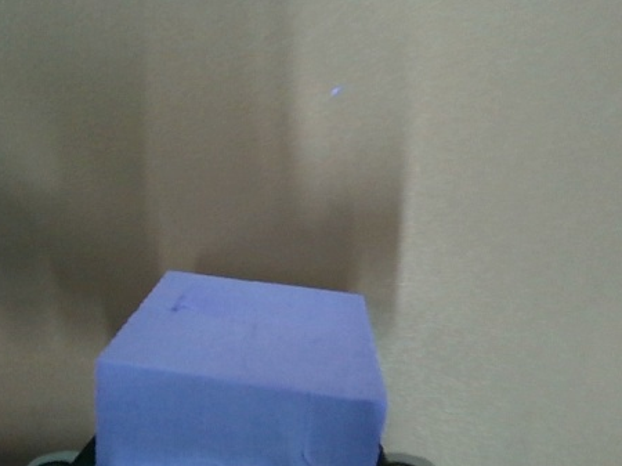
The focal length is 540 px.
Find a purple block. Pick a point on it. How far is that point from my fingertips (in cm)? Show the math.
Where the fingertips would meet: pixel (241, 443), depth ≈ 16.4 cm
Purple block: pixel (241, 404), depth ≈ 10.4 cm
Ahead = object depth − fingertip depth = 10.4 − 16.4 = -6.0 cm
Right of the fingertips ≈ 0.4 cm
Down from the fingertips ≈ -3.0 cm
Straight-line distance = √(ahead² + right² + down²) = √((-6.0)² + 0.4² + (-3.0)²) = 6.7 cm
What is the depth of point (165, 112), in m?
0.156
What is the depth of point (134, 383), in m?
0.105
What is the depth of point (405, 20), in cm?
14.9
